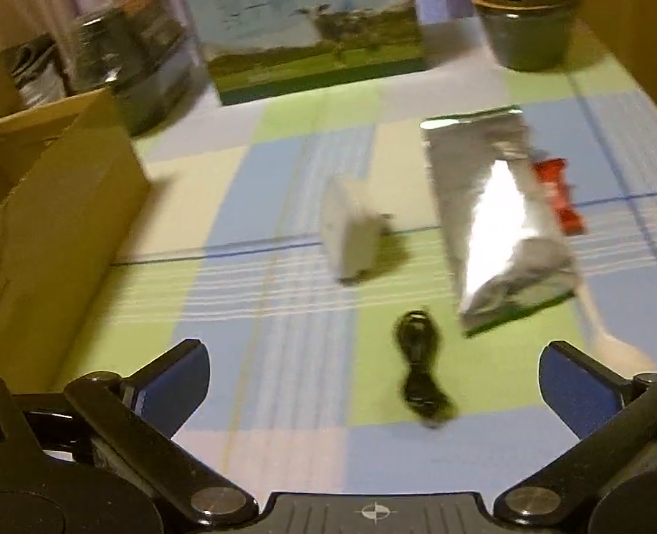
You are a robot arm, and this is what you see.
more distant: the spot at pixel (651,41) or the spot at pixel (8,164) = the spot at pixel (651,41)
3D dist the spot at pixel (332,299) to the spot at pixel (33,437) = 12.9 inches
measured depth of the spot at pixel (515,208) = 13.4 inches
Distance (the spot at pixel (113,302), the spot at pixel (8,164)) = 10.8 inches
